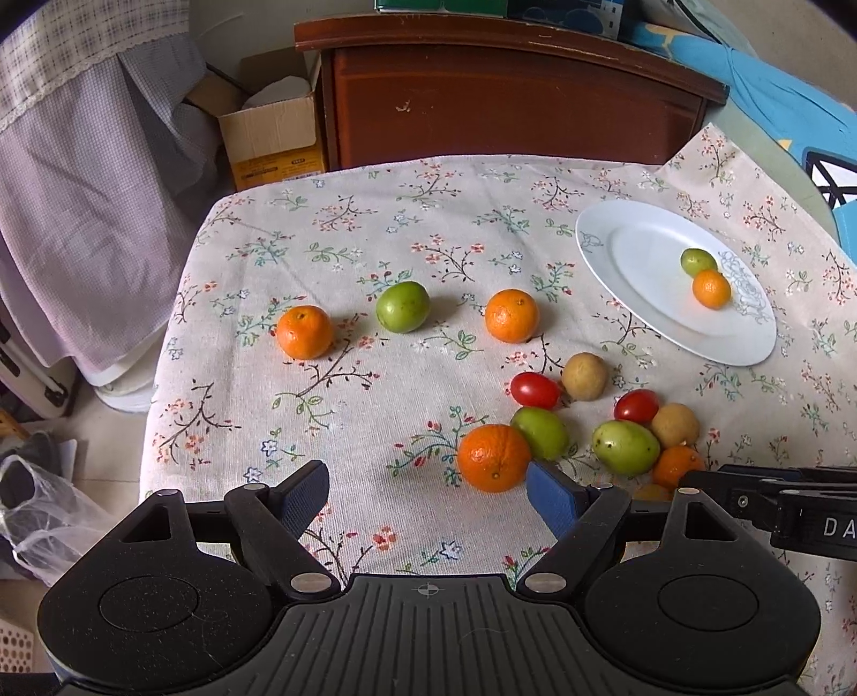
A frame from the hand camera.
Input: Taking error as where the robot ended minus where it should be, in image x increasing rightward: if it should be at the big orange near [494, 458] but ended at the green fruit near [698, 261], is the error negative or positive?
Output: positive
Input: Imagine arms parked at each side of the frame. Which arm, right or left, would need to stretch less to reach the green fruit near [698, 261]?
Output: right
